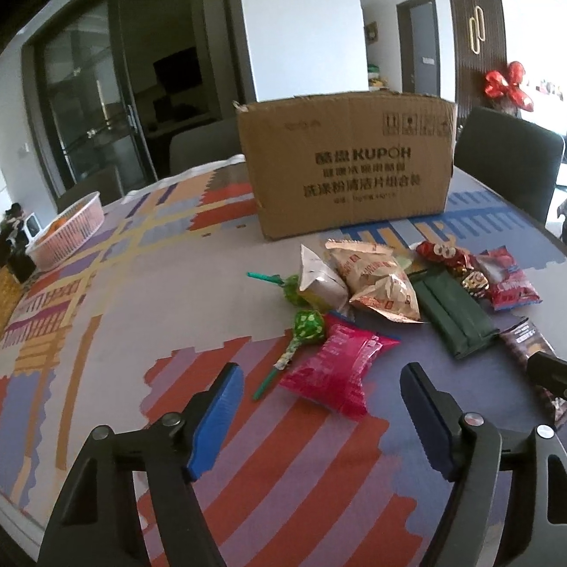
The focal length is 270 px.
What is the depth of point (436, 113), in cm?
21.4
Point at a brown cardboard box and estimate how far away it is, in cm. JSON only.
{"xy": [347, 162], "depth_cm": 24.6}
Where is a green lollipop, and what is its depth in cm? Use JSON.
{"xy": [308, 327], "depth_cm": 18.5}
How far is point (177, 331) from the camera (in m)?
0.220
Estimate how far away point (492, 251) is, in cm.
24.1
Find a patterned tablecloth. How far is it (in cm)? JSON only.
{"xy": [107, 349], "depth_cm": 20.9}
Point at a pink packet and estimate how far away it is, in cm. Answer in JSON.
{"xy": [338, 367], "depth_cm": 15.2}
